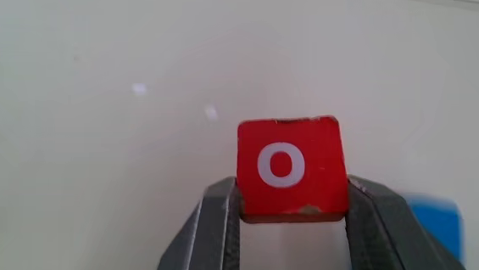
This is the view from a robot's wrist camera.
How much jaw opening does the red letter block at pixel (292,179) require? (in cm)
Roughly 3.1 centimeters
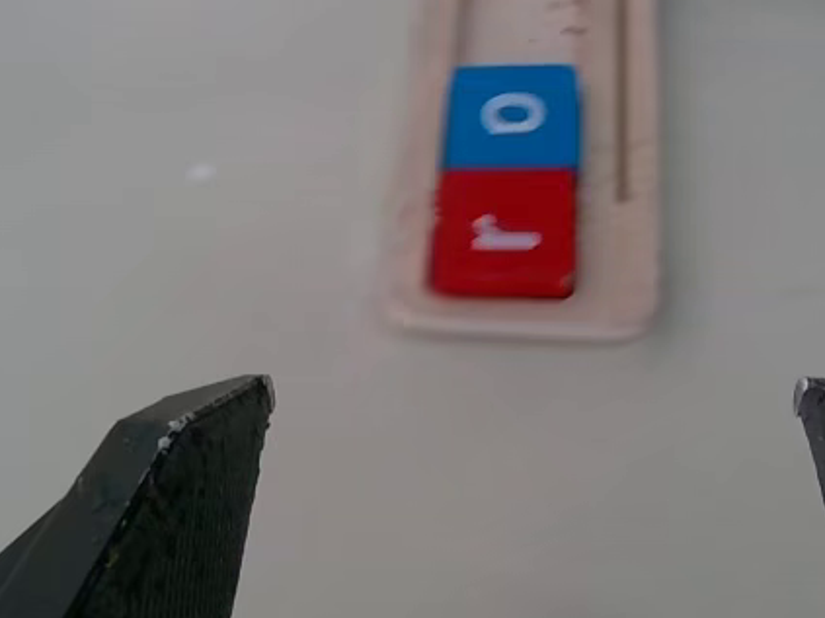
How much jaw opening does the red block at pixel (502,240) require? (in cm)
Roughly 3.1 centimeters
